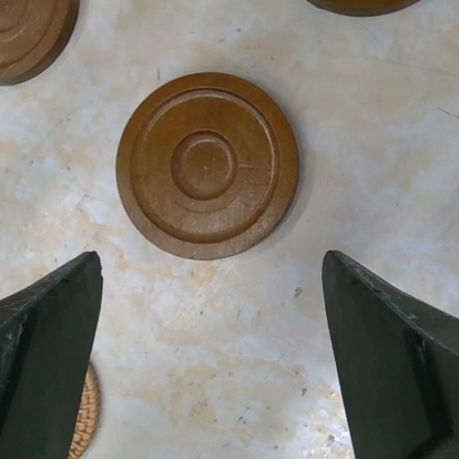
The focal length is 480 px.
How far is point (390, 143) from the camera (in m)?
0.265
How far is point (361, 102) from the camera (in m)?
0.270
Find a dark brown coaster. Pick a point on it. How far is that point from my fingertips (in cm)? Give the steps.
Where the fingertips would meet: at (211, 262), depth ≈ 14.9 cm
Dark brown coaster: at (208, 153), depth ≈ 28.5 cm
Ahead = object depth − fingertip depth = 28.5 − 14.9 = 13.6 cm
Right of the fingertips ≈ -0.5 cm
Down from the fingertips ≈ -4.6 cm
Total distance = √(ahead² + right² + down²) = √(13.6² + (-0.5)² + (-4.6)²) = 14.4 cm
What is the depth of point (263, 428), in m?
0.277
